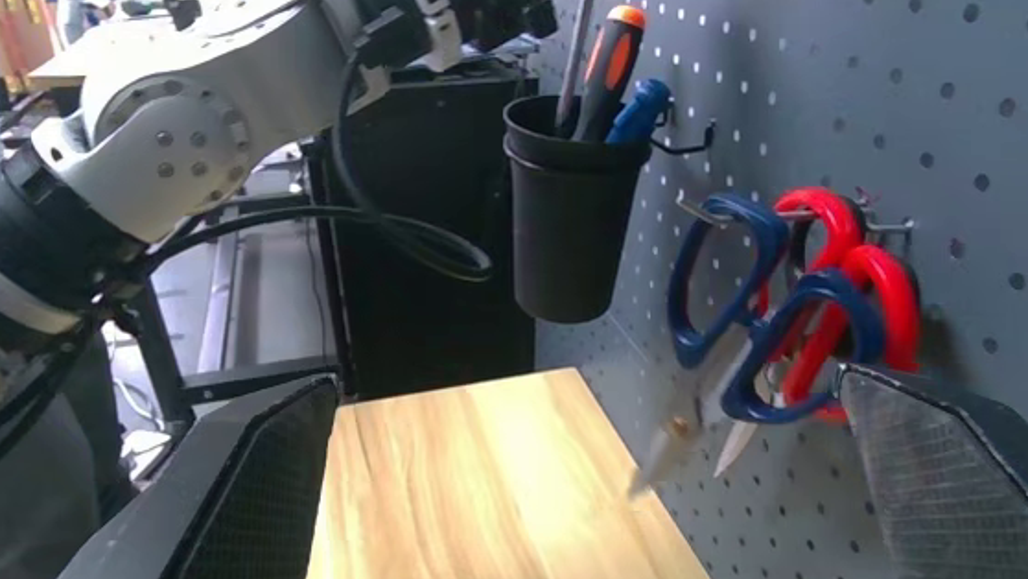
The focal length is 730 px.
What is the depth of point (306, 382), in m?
0.10
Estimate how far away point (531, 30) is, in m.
0.29
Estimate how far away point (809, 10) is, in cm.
28.6
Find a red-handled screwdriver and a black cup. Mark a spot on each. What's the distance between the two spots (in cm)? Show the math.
Red-handled screwdriver: at (616, 48), depth ≈ 38.2 cm
Black cup: at (572, 185), depth ≈ 35.6 cm
Offset in the image plane ≈ 8.2 cm
Depth offset = 38.2 - 35.6 = 2.6 cm
Straight-line distance = sqrt(offset in the image plane^2 + depth offset^2) = sqrt(8.2^2 + 2.6^2) = 8.6 cm
